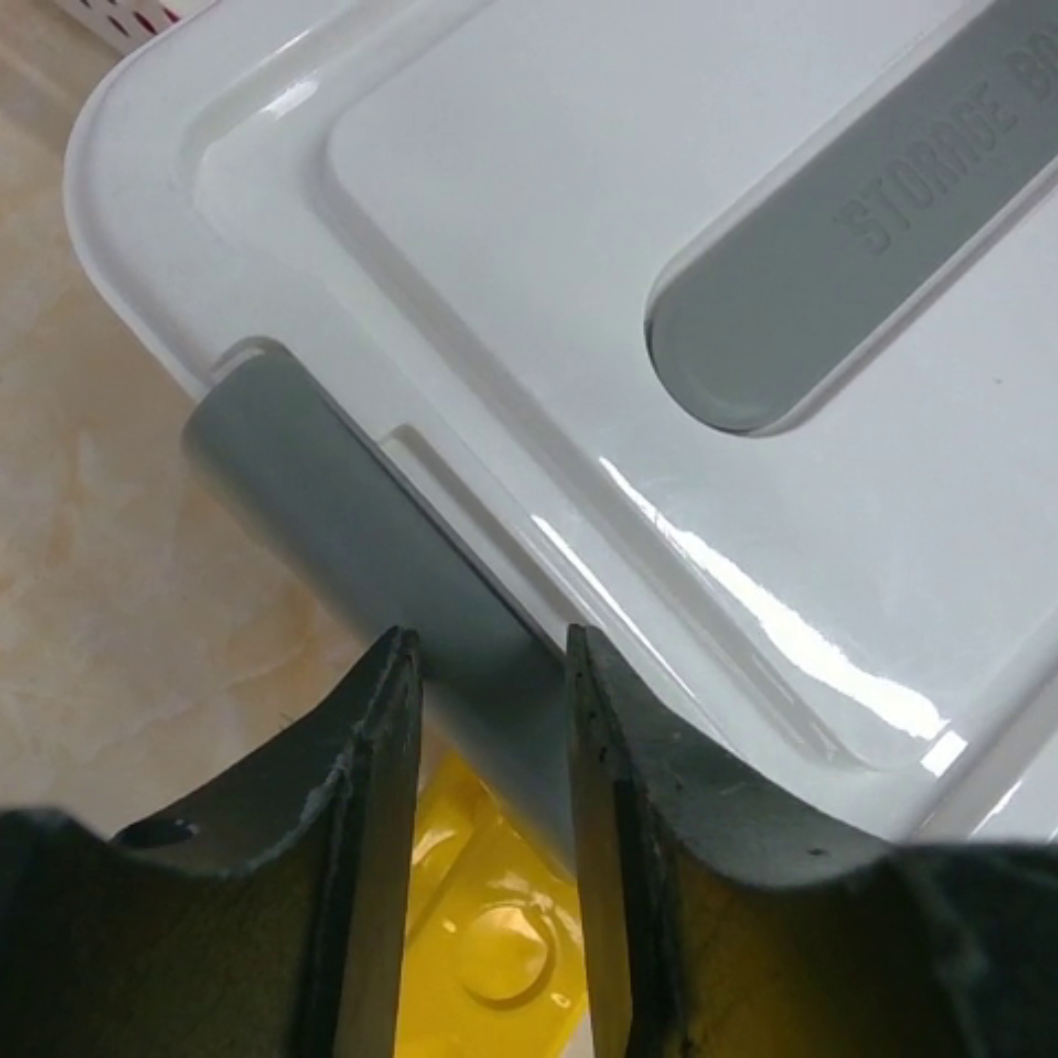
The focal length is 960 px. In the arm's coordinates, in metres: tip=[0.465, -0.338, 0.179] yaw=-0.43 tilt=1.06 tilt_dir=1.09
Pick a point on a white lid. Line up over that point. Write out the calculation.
White lid: pixel (926, 585)
Spot straight below the gripper: (490, 653)
Gap right in the image ≈ 0.079 m
Gap up in the image ≈ 0.013 m
Image right, in the arm's axes = (cos(yaw), sin(yaw)) = (cos(-0.43), sin(-0.43)) = (0.909, -0.417)
Image up, in the arm's axes = (-sin(yaw), cos(yaw)) = (0.417, 0.909)
Move = gap right × image right + gap up × image up = 0.079 × (0.909, -0.417) + 0.013 × (0.417, 0.909) = (0.077, -0.021) m
New position = tip + move = (0.465, -0.338) + (0.077, -0.021) = (0.542, -0.359) m
Distance to move = √(0.077² + (-0.021)²) = 0.080 m
Lined up before moving (within 0.02 m)? 0.080 ≥ 0.02, so no
